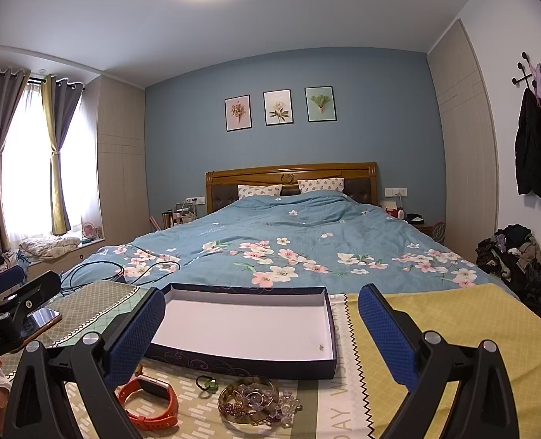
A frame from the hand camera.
Q1. What's the distance to the watch at x=150, y=400 from the camera position (feet)?
A1. Roughly 0.6ft from the viewpoint.

Q2. What distance separates pixel x=379, y=109 from the camera (feet)?
A2. Close to 7.0ft.

Q3. Find the distance between pixel x=437, y=306 and the camera. In feet, please.
A3. It's about 1.0ft away.

Q4. Checking: how far is the green charm at x=208, y=383 from my camera right now (feet)?
A4. Roughly 0.7ft from the viewpoint.

Q5. How far is pixel x=229, y=186 from me, looking through this camera (feet)?
A5. 8.2ft from the camera.

Q6. What's the depth of pixel x=81, y=114 in this frame (feet)?
A6. About 6.5ft.

